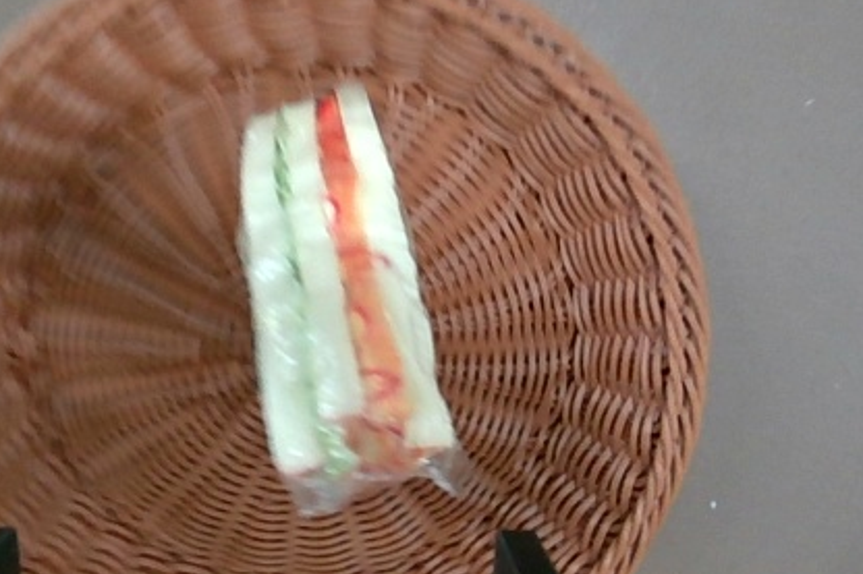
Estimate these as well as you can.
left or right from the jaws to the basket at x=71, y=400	Left.
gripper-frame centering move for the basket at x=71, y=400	3.5 in to the left; 0.9 in down.
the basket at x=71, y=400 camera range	12.9 in.
